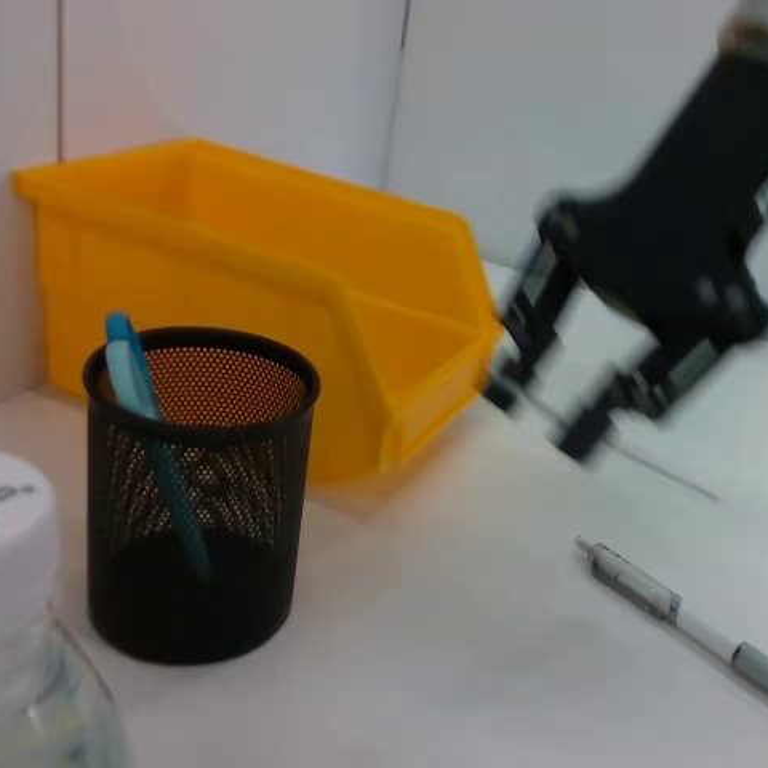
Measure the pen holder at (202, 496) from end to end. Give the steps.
True size: about 12.7 cm
Opposite edges: (164, 662), (208, 329)
Apparent size = sqrt((208 - 164)^2 + (662 - 329)^2) = 336 px
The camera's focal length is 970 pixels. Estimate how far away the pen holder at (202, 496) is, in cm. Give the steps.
Depth = focal length * true size / apparent size = 970 * 12.7 / 336 = 36.7 cm
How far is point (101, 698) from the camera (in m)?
0.17
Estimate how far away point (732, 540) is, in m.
0.52
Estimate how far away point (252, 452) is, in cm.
33.5
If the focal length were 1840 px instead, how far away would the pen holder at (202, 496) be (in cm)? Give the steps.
Depth = focal length * true size / apparent size = 1840 * 12.7 / 336 = 69.5 cm
